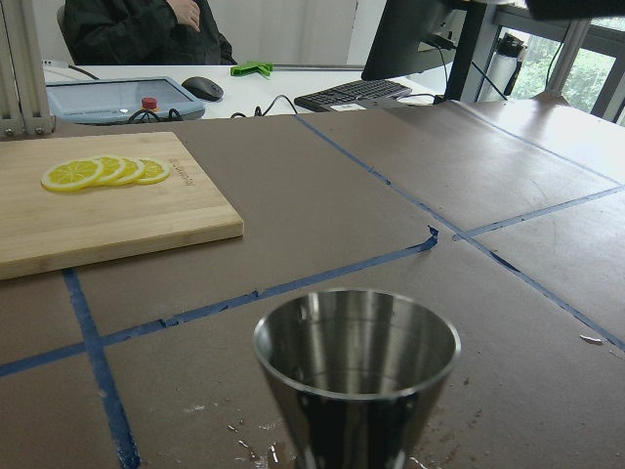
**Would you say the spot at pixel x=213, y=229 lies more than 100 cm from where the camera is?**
no

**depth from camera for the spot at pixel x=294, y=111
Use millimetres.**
around 1125 mm

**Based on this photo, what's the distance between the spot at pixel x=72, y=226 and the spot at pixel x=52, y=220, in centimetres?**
around 2.0 cm

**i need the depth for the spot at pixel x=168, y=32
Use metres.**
around 1.411 m

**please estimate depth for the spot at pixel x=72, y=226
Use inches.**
around 15.7 in

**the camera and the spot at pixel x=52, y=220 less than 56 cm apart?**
yes

